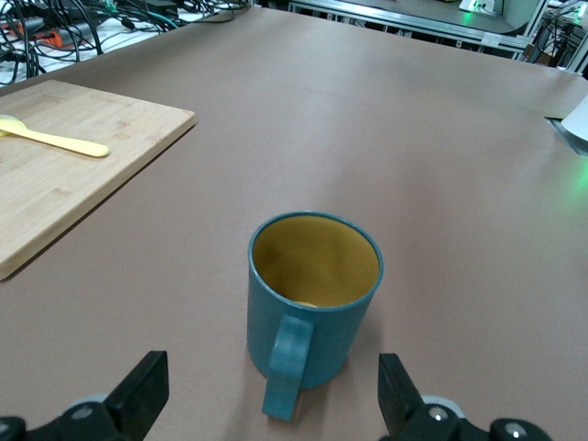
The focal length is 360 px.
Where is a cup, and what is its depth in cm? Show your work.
Pixel: (315, 265)
Edge pixels: (313, 386), (316, 213)
Apparent span = √((316 − 313)² + (386 − 213)²) = 173 px
Actual span ≈ 11.6 cm
Distance from the camera = focal length × actual span / apparent span = 360 × 11.6 / 173 = 24.1 cm
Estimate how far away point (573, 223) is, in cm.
45.8
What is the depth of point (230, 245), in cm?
34.3
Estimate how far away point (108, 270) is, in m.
0.298
